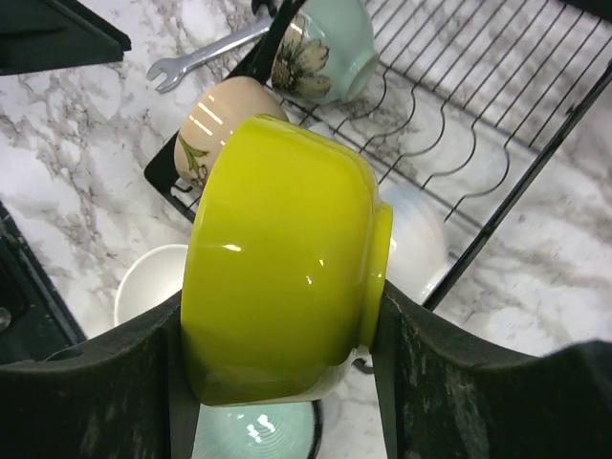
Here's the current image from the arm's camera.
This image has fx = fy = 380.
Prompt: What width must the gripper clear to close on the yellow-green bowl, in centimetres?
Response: 5.8 centimeters

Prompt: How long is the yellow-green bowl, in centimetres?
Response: 8.6 centimeters

